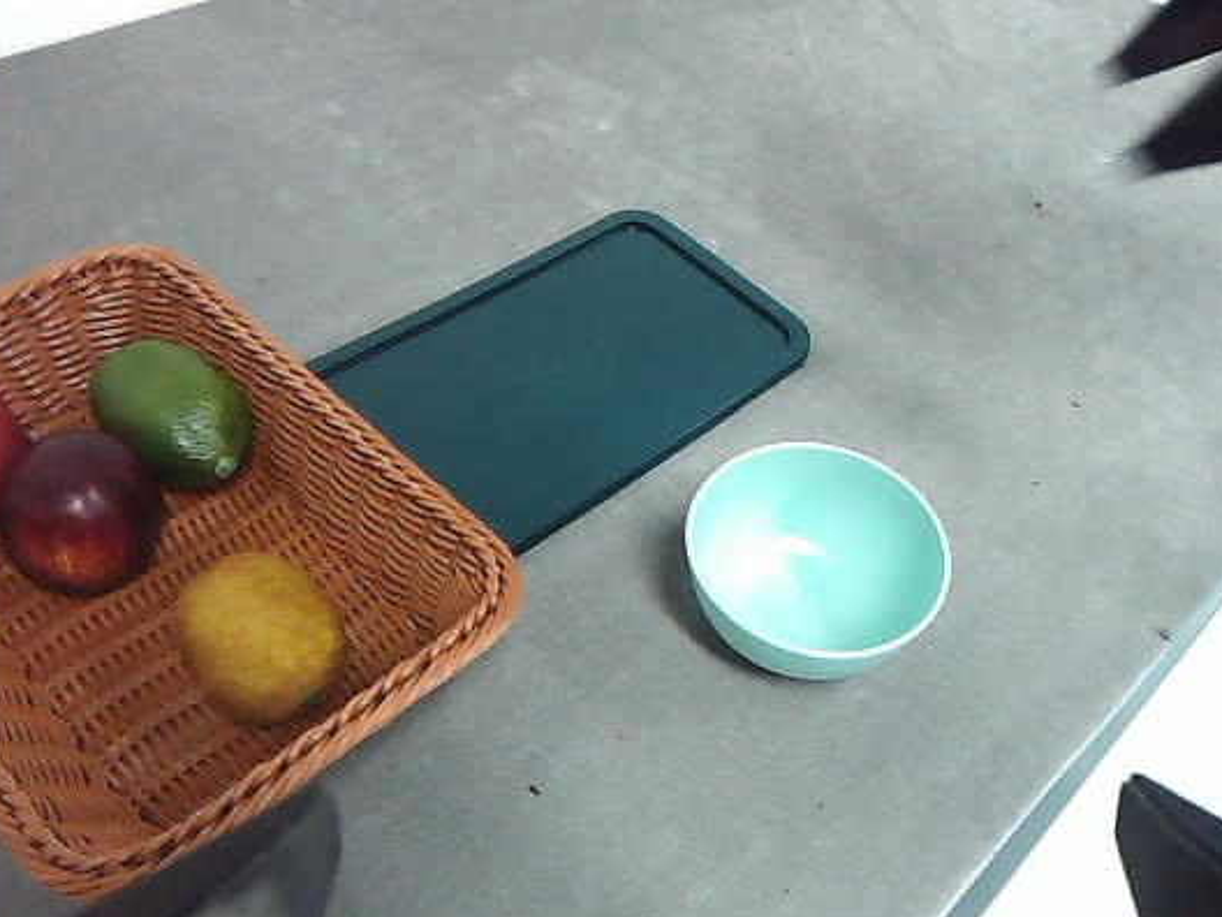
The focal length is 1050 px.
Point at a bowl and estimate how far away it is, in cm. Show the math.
Position in the image: (815, 559)
Edges: (701, 612), (924, 500)
Span in pixels = sqrt((924 - 701)^2 + (612 - 500)^2) = 250 px
Actual span: about 11.8 cm
Depth = focal length * actual span / span in pixels = 1050 * 11.8 / 250 = 49.6 cm
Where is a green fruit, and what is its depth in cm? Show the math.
Position in the image: (174, 411)
Edges: (113, 353), (239, 469)
Span in pixels = sqrt((239 - 113)^2 + (469 - 353)^2) = 171 px
Actual span: about 7.4 cm
Depth = focal length * actual span / span in pixels = 1050 * 7.4 / 171 = 45.4 cm
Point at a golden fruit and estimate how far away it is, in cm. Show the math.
Position in the image: (258, 637)
Edges: (219, 564), (301, 707)
Span in pixels = sqrt((301 - 219)^2 + (707 - 564)^2) = 165 px
Actual span: about 6.5 cm
Depth = focal length * actual span / span in pixels = 1050 * 6.5 / 165 = 41.4 cm
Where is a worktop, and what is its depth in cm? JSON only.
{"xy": [1017, 348], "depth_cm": 64.9}
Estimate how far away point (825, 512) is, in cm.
51.2
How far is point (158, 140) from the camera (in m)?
0.659
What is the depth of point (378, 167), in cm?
67.1
